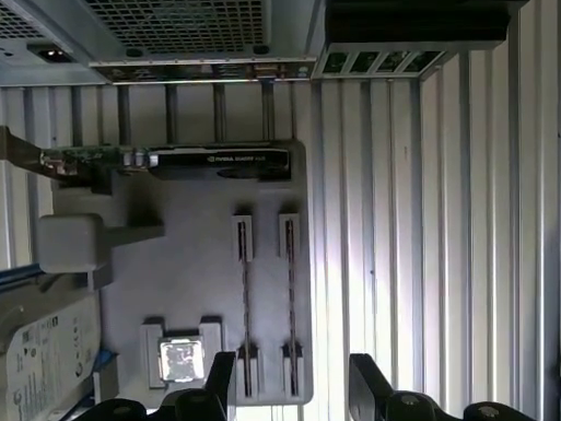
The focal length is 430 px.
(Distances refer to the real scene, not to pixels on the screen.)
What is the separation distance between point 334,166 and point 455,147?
3.93 inches

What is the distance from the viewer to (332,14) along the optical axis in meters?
0.21

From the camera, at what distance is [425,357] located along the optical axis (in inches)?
14.09

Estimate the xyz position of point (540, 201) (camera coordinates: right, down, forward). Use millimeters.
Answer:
(213, -7, 360)

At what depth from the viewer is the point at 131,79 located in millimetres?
331

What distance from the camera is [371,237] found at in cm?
35.5

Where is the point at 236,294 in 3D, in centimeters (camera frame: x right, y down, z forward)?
(-3.5, 6.8, 34.5)

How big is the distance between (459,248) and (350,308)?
0.10 metres

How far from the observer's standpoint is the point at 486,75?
35.7cm

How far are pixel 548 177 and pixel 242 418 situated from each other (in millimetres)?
321

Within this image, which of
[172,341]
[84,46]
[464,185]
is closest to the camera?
[84,46]

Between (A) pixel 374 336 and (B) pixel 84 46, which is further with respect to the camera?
(A) pixel 374 336

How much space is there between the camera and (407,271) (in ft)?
1.17

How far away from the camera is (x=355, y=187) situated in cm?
35.3

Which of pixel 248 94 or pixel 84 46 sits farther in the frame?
pixel 248 94

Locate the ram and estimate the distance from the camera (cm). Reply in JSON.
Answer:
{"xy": [246, 306], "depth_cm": 34.2}

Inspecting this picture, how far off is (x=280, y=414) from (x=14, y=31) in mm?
342

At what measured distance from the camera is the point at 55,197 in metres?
0.34

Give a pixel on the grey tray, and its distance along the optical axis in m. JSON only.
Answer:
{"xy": [186, 275], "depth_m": 0.344}
